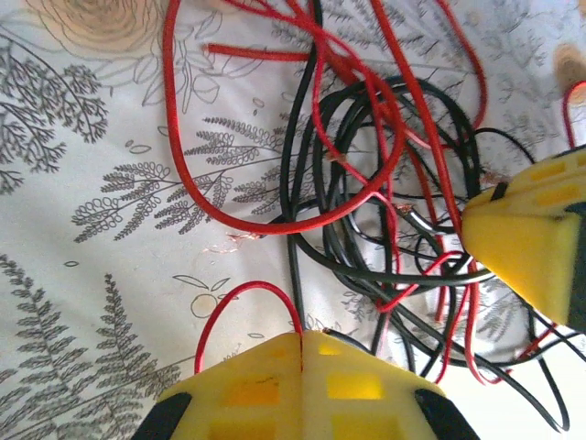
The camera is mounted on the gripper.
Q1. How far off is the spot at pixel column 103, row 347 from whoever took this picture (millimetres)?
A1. About 104 mm

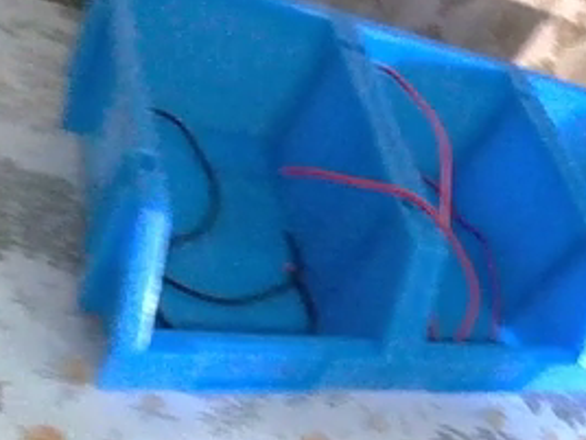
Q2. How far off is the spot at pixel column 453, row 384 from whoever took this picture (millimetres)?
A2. About 505 mm

